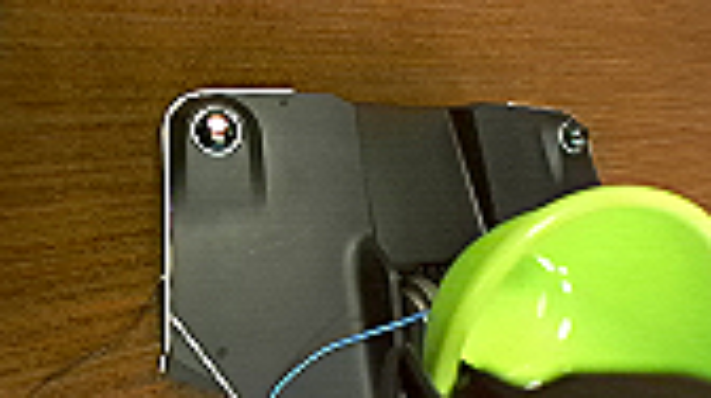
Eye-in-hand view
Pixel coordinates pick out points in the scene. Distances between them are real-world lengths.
the spot at pixel column 188, row 315–the spot at pixel column 357, row 281 distance:
179 millimeters
lens-to-spot at pixel column 357, row 281 distance:
437 millimeters
deeper object, the spot at pixel column 340, row 353 vs the spot at pixel column 327, row 103:
the spot at pixel column 327, row 103
the spot at pixel column 399, row 52 vs the spot at pixel column 433, row 353 farther:
the spot at pixel column 399, row 52
3D distance between the spot at pixel column 459, row 357 and the spot at pixel column 340, row 353:
303 millimeters
the spot at pixel column 188, row 315 depth from viewpoint:
383 millimeters
